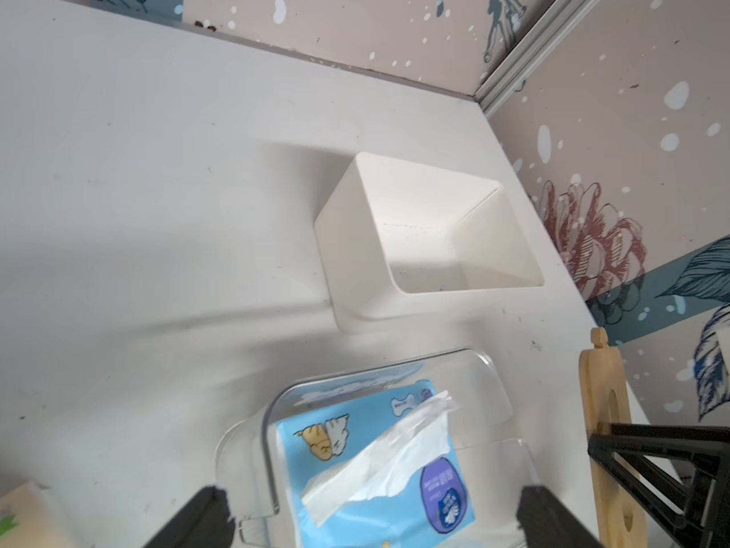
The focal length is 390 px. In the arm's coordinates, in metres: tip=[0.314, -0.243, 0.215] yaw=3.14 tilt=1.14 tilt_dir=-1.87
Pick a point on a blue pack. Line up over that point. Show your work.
Blue pack: pixel (378, 536)
Going straight down, the gripper lands at: (202, 533)
Error right in the image ≈ 0.087 m
Error up in the image ≈ -0.002 m
Image right, in the arm's axes = (cos(yaw), sin(yaw)) = (cos(3.14), sin(3.14)) = (-1.000, 0.002)
Image up, in the arm's axes = (-sin(yaw), cos(yaw)) = (-0.002, -1.000)
Move = error right × image right + error up × image up = 0.087 × (-1.000, 0.002) + (-0.002) × (-0.002, -1.000) = (-0.087, 0.002) m
Goal = tip + move = (0.314, -0.243) + (-0.087, 0.002) = (0.227, -0.241) m
Length of the move = √((-0.087)² + 0.002²) = 0.087 m
Lined up to begin with (within 0.02 m)? 0.087 ≥ 0.02, so no
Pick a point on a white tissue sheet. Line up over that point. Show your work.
White tissue sheet: pixel (411, 443)
Going straight down, the gripper lands at: (202, 533)
Error right in the image ≈ 0.099 m
Error up in the image ≈ 0.045 m
Image right, in the arm's axes = (cos(yaw), sin(yaw)) = (cos(3.14), sin(3.14)) = (-1.000, 0.002)
Image up, in the arm's axes = (-sin(yaw), cos(yaw)) = (-0.002, -1.000)
Move = error right × image right + error up × image up = 0.099 × (-1.000, 0.002) + 0.045 × (-0.002, -1.000) = (-0.099, -0.045) m
Goal = tip + move = (0.314, -0.243) + (-0.099, -0.045) = (0.215, -0.288) m
Length of the move = √((-0.099)² + (-0.045)²) = 0.109 m
Lined up to begin with (within 0.02 m)? 0.109 ≥ 0.02, so no
